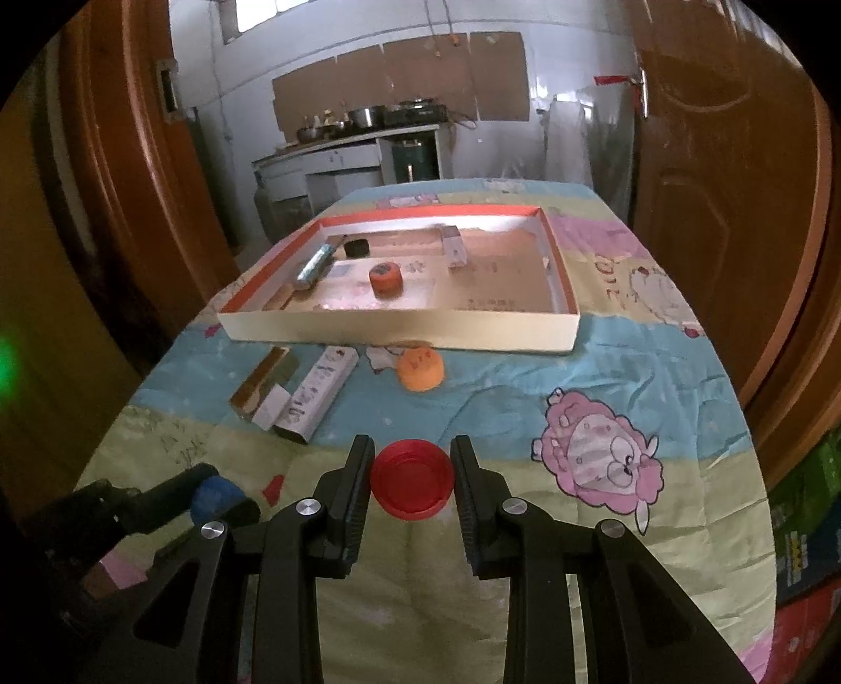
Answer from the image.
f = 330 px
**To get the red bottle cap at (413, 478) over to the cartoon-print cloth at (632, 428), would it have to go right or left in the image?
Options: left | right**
right

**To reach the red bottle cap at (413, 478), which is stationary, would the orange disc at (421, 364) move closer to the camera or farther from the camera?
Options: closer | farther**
closer

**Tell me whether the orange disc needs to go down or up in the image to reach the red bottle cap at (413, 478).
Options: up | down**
down

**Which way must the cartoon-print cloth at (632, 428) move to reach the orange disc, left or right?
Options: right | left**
left

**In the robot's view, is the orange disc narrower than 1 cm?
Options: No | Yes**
No

